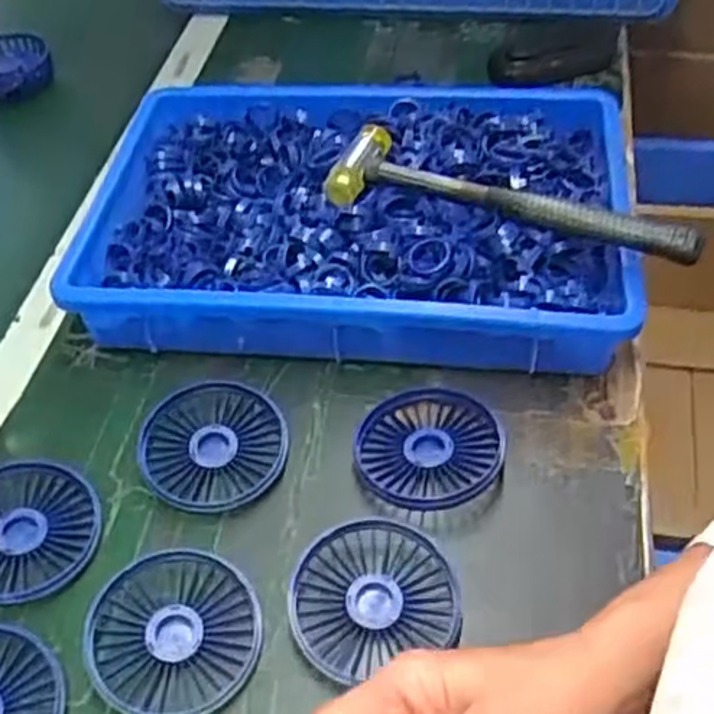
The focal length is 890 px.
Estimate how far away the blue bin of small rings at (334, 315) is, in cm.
63.8
